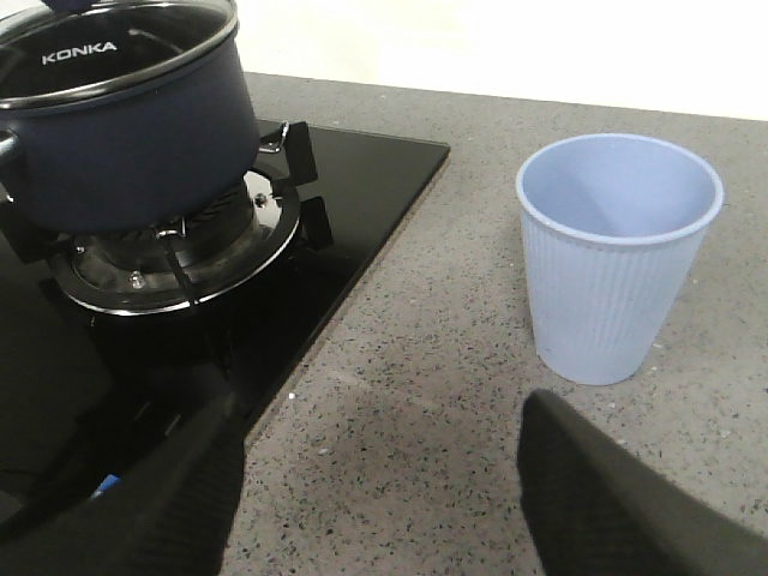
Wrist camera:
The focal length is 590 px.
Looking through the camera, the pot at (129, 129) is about 30.3 centimeters away.
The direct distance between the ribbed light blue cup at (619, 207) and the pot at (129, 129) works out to 24.8 centimeters.
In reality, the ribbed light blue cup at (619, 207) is 7.4 centimeters wide.
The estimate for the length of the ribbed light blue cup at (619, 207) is 11.8 centimeters.
